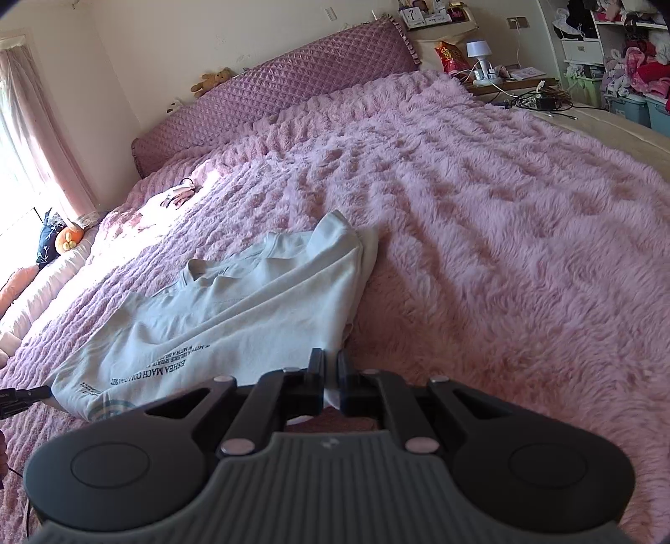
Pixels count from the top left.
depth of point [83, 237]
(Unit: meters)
1.409 meters
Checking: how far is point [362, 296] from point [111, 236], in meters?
1.579 meters
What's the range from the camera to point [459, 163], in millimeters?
446 millimeters
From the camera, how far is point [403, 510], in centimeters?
4.3 centimeters
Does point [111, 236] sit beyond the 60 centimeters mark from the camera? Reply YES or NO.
YES
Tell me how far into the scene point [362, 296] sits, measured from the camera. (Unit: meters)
0.299 meters
